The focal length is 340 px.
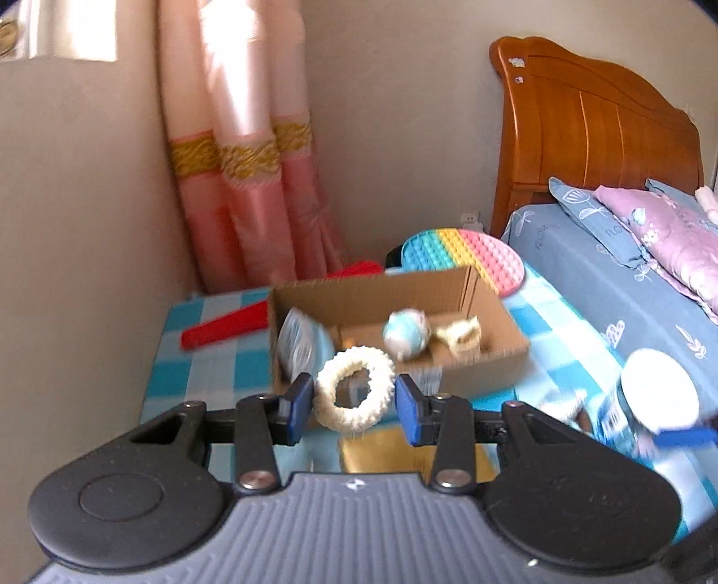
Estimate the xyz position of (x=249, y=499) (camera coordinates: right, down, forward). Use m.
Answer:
(-0.021, 0.039, 0.055)

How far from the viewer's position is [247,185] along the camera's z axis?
1.417 feet

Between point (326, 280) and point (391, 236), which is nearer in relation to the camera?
point (326, 280)

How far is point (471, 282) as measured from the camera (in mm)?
364

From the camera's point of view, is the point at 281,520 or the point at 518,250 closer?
the point at 281,520

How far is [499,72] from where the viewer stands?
847mm

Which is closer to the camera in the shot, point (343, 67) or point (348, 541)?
point (348, 541)

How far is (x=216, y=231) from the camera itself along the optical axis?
1.748 ft

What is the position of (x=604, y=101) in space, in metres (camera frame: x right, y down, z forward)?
(1.012, -0.818, 0.883)

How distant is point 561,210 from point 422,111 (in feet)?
1.926

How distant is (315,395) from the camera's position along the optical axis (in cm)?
13.9

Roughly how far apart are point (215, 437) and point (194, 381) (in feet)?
0.914

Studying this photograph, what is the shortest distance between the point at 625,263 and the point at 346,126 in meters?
0.936

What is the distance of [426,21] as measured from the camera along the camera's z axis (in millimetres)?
769

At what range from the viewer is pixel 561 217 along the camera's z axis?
93.4cm

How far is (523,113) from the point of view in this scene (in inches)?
33.93

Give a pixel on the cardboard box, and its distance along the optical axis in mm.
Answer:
(485, 360), 260 mm

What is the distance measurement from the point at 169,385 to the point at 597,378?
48.7 centimetres
